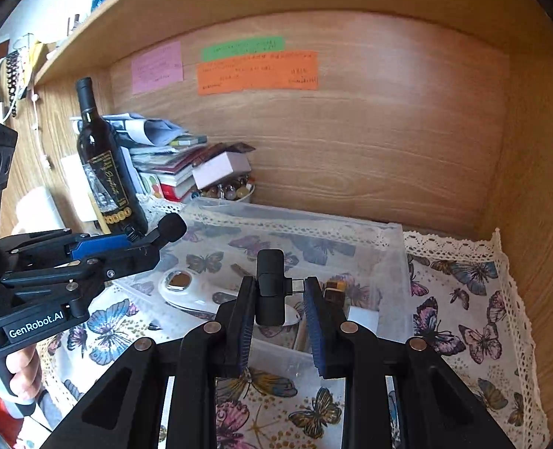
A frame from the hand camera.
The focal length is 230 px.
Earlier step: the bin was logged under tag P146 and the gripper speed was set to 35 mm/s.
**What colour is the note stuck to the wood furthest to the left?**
Pink

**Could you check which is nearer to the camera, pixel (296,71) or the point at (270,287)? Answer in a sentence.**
Between pixel (296,71) and the point at (270,287), the one closer to the camera is the point at (270,287).

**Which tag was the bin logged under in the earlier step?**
The bin was logged under tag P146.

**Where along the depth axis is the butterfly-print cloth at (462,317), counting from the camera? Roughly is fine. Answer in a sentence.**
The distance between the camera and the butterfly-print cloth at (462,317) comes out to 18 cm.

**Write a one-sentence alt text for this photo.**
Black gripper fingers reach toward a clear plastic bin of assorted items on a covered table, with a dark bottle and a stack of papers behind it.

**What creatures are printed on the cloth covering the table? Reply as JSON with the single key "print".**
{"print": "butterflies"}

